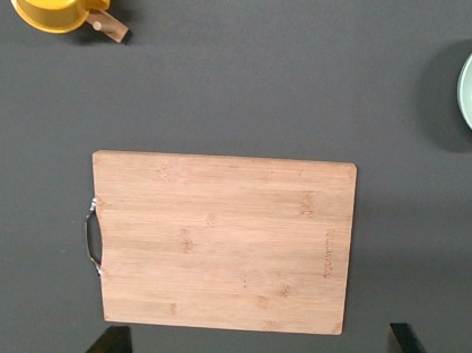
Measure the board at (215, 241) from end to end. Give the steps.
Real size: about 32.6 cm
Endpoints: (102, 235), (349, 249)
Size in the image = sqrt((349 - 102)^2 + (249 - 235)^2) = 247 px
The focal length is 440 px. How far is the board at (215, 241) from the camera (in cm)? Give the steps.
Distance = focal length * real size / size in the image = 440 * 32.6 / 247 = 58.1 cm
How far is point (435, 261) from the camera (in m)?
0.587
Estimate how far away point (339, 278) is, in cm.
58.4
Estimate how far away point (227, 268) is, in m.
0.585
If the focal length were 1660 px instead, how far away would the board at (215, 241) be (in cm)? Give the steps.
Distance = focal length * real size / size in the image = 1660 * 32.6 / 247 = 219.1 cm
